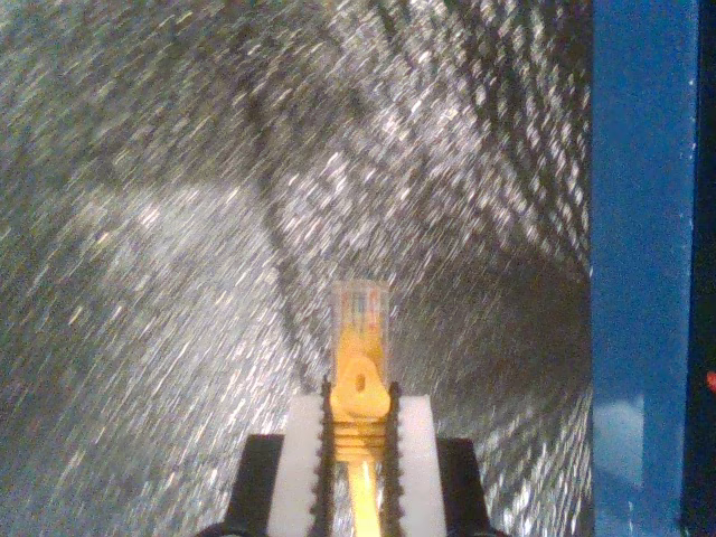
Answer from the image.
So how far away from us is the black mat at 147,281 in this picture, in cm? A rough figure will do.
Approx. 29 centimeters

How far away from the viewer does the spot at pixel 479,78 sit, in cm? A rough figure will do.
Approx. 30 centimeters

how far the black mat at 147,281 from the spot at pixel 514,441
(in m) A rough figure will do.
Approx. 0.20 meters

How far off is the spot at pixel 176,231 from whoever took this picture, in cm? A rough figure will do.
Approx. 29 centimeters

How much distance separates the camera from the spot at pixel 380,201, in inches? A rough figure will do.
Approx. 12 inches

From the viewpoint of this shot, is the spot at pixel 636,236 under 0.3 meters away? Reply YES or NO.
NO

